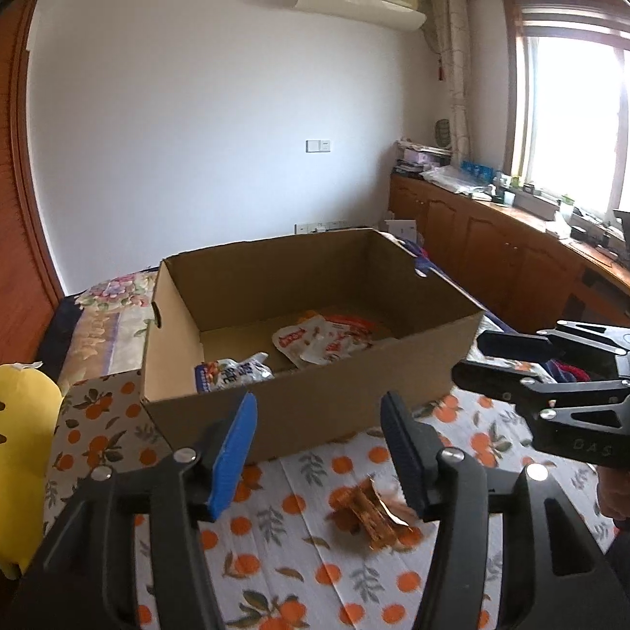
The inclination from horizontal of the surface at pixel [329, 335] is 16°.
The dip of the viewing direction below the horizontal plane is 36°.
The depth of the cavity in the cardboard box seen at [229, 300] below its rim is 0.119m.
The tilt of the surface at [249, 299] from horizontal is 88°.
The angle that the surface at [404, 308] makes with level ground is 86°.
